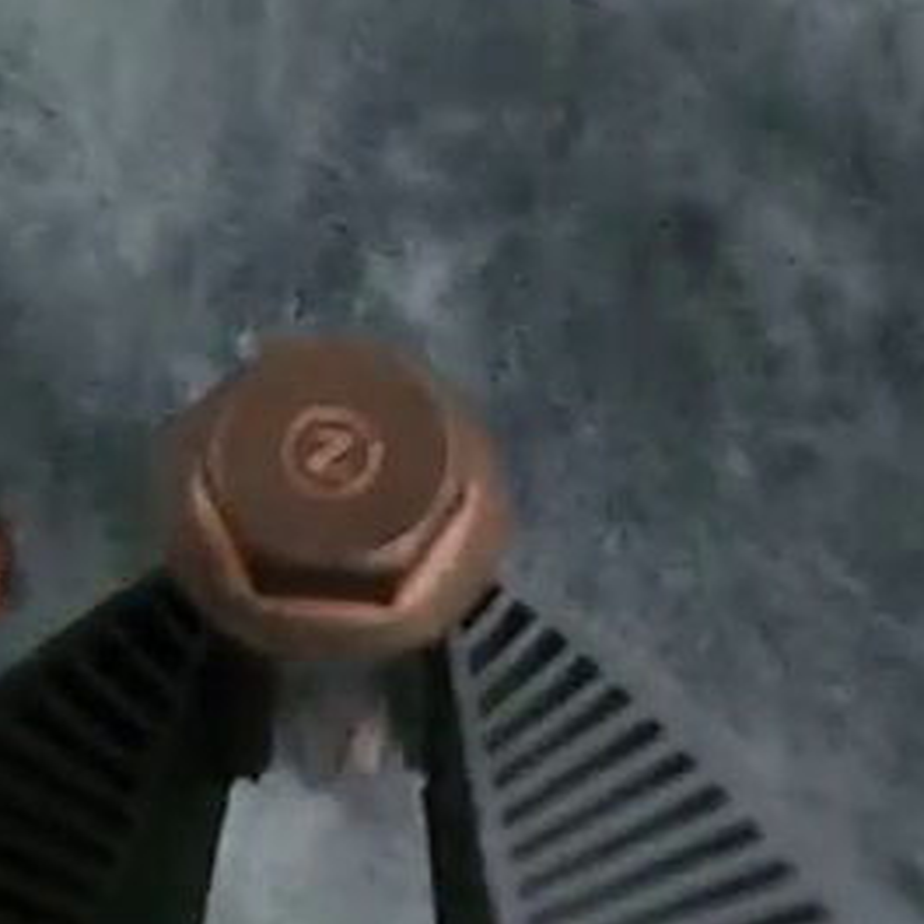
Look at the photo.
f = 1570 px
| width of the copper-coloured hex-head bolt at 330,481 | 0.019 m. |
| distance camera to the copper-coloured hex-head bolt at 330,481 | 0.087 m. |
